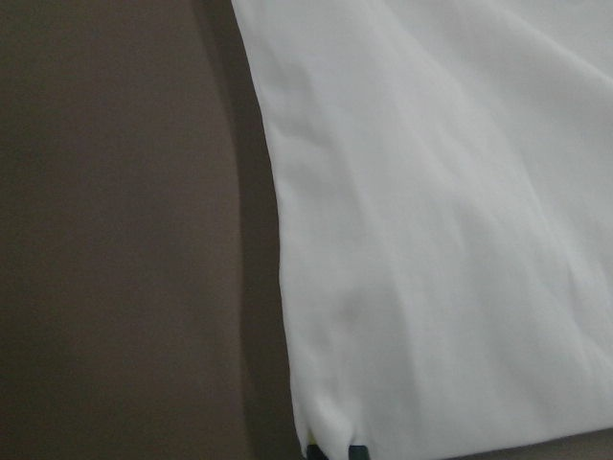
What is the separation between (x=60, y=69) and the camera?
0.170 m

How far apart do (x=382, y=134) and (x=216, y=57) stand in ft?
0.254

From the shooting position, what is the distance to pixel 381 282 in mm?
173

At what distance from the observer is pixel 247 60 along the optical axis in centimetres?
19.0

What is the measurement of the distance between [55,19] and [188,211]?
9.3cm

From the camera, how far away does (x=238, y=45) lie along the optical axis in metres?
0.191

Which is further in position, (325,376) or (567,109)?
(567,109)

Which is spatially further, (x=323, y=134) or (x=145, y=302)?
(x=323, y=134)

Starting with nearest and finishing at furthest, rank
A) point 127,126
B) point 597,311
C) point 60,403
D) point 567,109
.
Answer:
point 60,403
point 127,126
point 597,311
point 567,109

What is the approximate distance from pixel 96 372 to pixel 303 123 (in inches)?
4.80

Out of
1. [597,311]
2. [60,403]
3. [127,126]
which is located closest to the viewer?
[60,403]

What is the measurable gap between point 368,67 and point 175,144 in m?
0.093

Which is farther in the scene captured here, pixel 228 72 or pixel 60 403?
pixel 228 72

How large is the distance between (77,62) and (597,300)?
239mm

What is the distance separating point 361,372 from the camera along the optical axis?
0.166 meters

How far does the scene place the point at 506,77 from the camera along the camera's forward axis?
218 mm

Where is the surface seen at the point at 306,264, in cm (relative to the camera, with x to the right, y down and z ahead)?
(0.0, 1.2, 17.3)

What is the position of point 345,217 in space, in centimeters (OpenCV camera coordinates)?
(1.5, -0.6, 17.9)

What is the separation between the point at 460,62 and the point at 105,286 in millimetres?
186

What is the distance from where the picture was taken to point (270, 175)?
0.180 meters

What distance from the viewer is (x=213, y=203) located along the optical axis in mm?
172

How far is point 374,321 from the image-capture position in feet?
0.556

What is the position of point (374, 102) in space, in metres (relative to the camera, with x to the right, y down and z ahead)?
(0.030, -0.058, 0.199)
